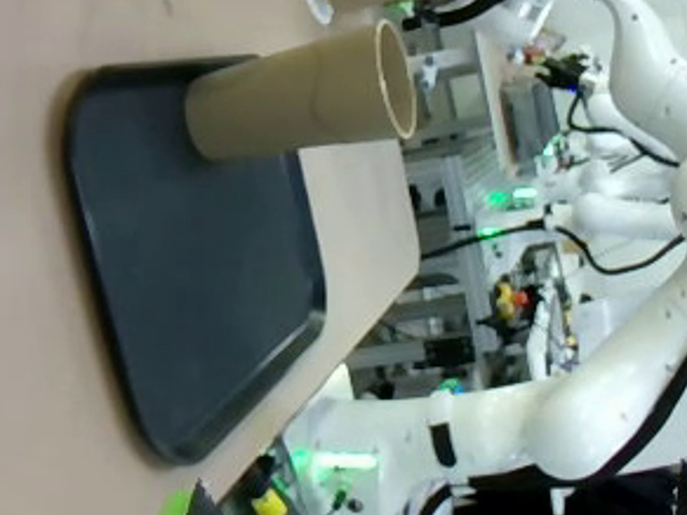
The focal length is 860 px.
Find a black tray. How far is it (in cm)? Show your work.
Position in the image: (201, 250)
Endpoints: (158, 65), (240, 418)
Apparent span = √((240 − 158)² + (418 − 65)²) = 362 px
Real span ≈ 26.3 cm
Depth = focal length × real span ÷ apparent span = 860 × 26.3 ÷ 362 = 62.5 cm
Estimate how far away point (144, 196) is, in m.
0.56
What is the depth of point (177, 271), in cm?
58.3
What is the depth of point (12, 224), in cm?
42.8
